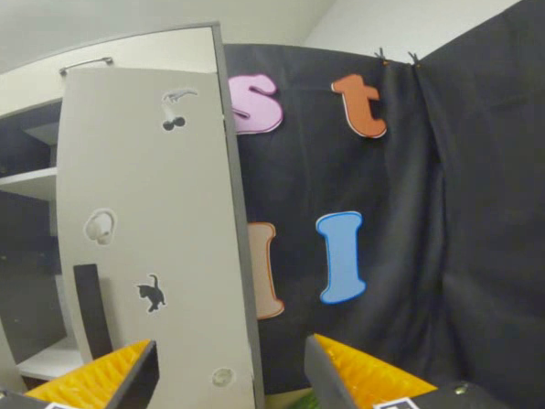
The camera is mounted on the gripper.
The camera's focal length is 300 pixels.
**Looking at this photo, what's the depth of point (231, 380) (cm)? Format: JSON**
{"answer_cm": 39}

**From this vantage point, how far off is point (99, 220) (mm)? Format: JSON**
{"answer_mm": 355}

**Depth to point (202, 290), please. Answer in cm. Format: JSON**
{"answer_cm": 40}

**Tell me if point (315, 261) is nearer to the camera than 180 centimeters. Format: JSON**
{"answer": true}

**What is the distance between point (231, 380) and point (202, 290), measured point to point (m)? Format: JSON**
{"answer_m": 0.18}

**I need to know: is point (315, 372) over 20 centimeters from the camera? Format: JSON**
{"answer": false}

